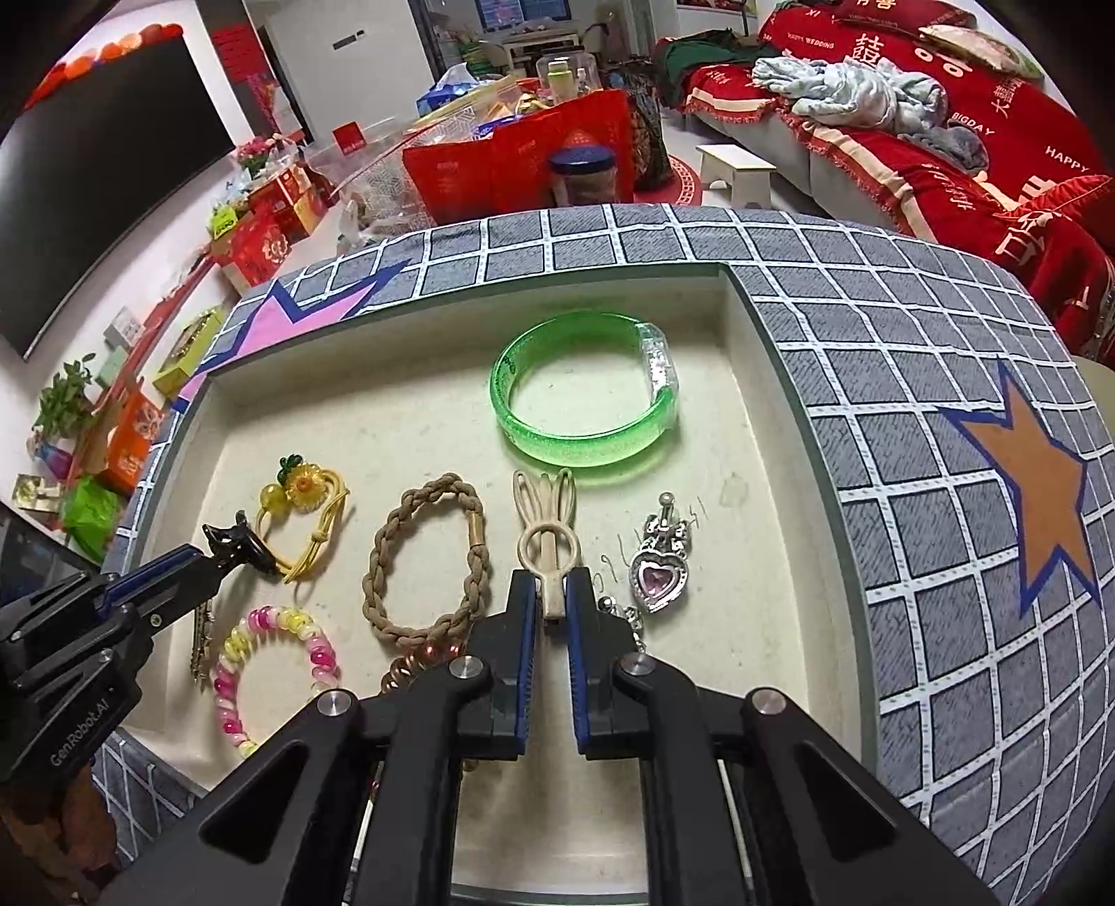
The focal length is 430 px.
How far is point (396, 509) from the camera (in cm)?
14.9
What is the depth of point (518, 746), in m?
0.07
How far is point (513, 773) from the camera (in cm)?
10.6
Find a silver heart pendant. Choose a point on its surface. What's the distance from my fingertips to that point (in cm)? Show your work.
Where the fingertips would meet: at (549, 594), depth ≈ 12.9 cm
Silver heart pendant: at (660, 577), depth ≈ 12.4 cm
Forward = object depth − fingertip depth = 12.4 − 12.9 = -0.5 cm
Right of the fingertips ≈ 3.4 cm
Down from the fingertips ≈ -0.6 cm
Total distance = √(forward² + right² + down²) = √((-0.5)² + 3.4² + (-0.6)²) = 3.5 cm
